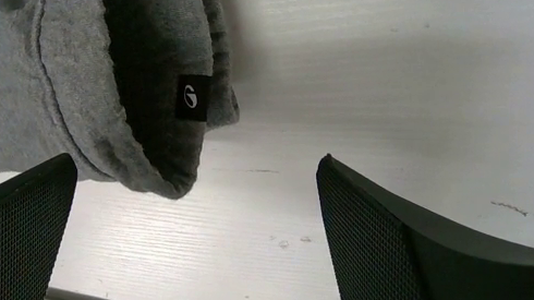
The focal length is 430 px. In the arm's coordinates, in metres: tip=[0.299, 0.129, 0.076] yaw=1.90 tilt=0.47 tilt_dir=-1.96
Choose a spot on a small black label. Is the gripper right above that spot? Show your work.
Small black label: pixel (193, 97)
Where the gripper would land: (233, 99)
Offset right in the picture ≈ -0.013 m
Offset up in the picture ≈ 0.005 m
Picture right, in the arm's axes = (cos(yaw), sin(yaw)) = (cos(1.90), sin(1.90)) = (-0.323, 0.946)
Picture up, in the arm's axes = (-sin(yaw), cos(yaw)) = (-0.946, -0.323)
Move = offset right × picture right + offset up × picture up = -0.013 × (-0.323, 0.946) + 0.005 × (-0.946, -0.323) = (-0.001, -0.014) m
Target = tip + move = (0.299, 0.129) + (-0.001, -0.014) = (0.298, 0.115) m
Distance to move = √((-0.001)² + (-0.014)²) = 0.014 m
Lined up (within 0.02 m)? 0.014 < 0.02, so yes
